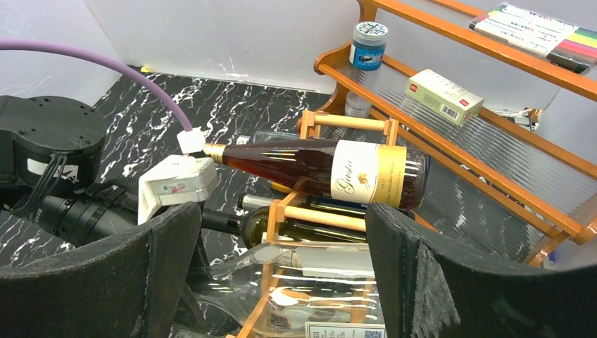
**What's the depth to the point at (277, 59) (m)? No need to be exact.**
About 0.81 meters from the camera.

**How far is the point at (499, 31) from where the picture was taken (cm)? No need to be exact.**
It's about 39 centimeters away.

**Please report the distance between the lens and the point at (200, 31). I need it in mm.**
Estimated at 806 millimeters.

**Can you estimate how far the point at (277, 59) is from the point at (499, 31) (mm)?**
537 millimeters

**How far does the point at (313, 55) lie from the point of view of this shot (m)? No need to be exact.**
It's 0.76 meters away.

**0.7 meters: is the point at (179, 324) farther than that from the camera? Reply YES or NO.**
NO

